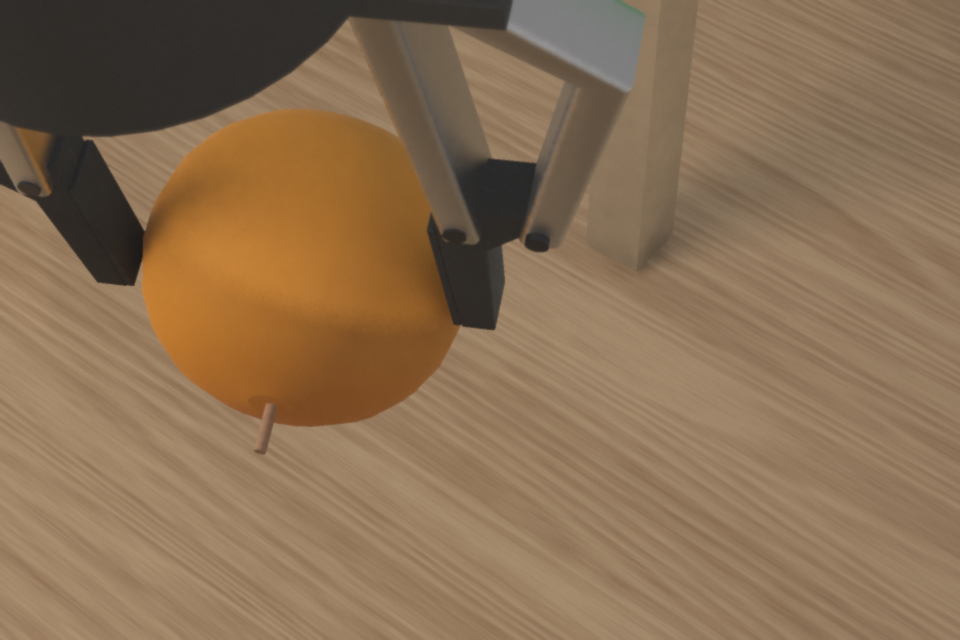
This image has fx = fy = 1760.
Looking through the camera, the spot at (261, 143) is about 348 mm away.
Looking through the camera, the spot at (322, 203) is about 340 mm away.
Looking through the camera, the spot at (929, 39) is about 1909 mm away.
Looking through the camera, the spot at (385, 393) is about 357 mm away.
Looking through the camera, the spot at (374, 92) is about 1862 mm away.
